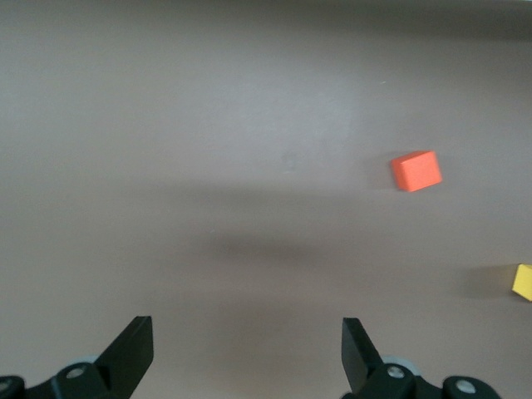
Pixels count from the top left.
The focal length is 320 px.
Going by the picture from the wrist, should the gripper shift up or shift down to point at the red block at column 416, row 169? up
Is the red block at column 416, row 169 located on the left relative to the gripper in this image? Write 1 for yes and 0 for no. 0
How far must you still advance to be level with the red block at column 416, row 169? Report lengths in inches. 12.7
